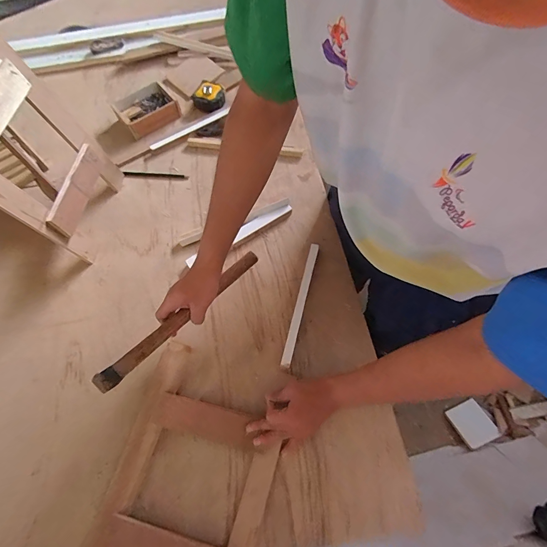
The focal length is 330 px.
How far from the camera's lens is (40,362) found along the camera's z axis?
24.32 inches

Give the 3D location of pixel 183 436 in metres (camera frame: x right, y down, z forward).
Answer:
(-0.150, 0.273, 0.548)

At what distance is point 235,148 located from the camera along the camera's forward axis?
44.9 centimetres

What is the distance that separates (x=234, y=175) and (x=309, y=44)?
0.684 ft

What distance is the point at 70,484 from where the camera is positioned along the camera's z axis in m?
0.532

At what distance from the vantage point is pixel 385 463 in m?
0.521

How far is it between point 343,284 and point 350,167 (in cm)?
33.4

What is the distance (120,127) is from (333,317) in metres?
0.737

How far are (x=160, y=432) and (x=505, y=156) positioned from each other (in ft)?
1.922

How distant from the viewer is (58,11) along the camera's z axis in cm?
112.8

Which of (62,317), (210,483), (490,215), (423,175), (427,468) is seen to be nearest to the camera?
(490,215)

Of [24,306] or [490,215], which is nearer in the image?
[490,215]

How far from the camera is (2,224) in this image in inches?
27.07

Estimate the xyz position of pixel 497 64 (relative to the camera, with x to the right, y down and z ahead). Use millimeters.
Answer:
(116, -108, 170)

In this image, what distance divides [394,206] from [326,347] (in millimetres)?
353

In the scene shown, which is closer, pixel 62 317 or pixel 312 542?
pixel 312 542

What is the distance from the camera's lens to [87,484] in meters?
0.530

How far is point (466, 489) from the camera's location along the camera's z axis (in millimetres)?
1009

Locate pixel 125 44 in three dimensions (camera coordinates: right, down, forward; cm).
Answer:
(-44.1, -67.9, 97.5)

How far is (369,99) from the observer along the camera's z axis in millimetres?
254

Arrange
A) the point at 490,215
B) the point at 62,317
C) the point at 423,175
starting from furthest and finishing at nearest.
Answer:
the point at 62,317
the point at 423,175
the point at 490,215

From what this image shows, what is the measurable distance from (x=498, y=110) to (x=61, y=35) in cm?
130.3
